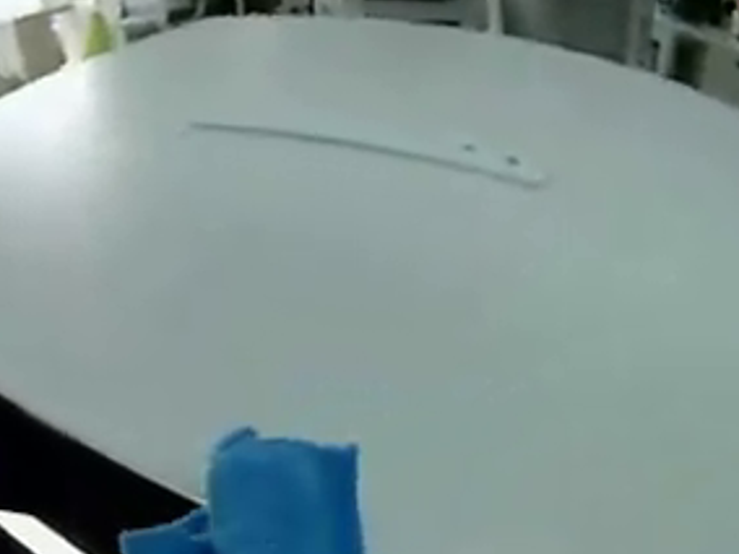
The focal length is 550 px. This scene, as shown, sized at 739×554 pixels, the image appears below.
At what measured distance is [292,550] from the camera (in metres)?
0.104

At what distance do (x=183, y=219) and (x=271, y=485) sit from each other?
223 mm

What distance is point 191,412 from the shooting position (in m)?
0.189

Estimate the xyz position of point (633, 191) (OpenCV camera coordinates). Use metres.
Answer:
(0.194, -0.071, 0.371)

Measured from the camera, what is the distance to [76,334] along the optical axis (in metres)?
0.224

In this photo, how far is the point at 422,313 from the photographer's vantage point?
0.789ft

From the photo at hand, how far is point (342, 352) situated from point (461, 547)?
0.093 m

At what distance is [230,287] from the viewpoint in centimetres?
25.3

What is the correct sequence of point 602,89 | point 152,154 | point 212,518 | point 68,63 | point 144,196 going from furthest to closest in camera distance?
point 68,63 > point 602,89 > point 152,154 > point 144,196 > point 212,518

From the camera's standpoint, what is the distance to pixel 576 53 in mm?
808

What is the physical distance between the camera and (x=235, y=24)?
93.7 centimetres

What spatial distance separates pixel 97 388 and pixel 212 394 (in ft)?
0.161

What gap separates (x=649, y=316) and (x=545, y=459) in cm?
11.5

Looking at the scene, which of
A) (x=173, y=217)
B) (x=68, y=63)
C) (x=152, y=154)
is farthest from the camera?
(x=68, y=63)

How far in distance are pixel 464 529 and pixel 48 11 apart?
466.5 centimetres

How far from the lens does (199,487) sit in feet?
0.530

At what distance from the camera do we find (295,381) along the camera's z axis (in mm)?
204

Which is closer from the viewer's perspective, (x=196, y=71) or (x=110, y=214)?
(x=110, y=214)

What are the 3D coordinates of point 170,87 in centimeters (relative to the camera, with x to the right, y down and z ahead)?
(-21.0, -22.3, 56.8)

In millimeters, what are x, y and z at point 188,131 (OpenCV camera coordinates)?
(-145, -128, 437)

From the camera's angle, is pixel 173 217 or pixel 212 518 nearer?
pixel 212 518

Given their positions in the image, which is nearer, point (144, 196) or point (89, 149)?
point (144, 196)

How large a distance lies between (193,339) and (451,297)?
0.116m
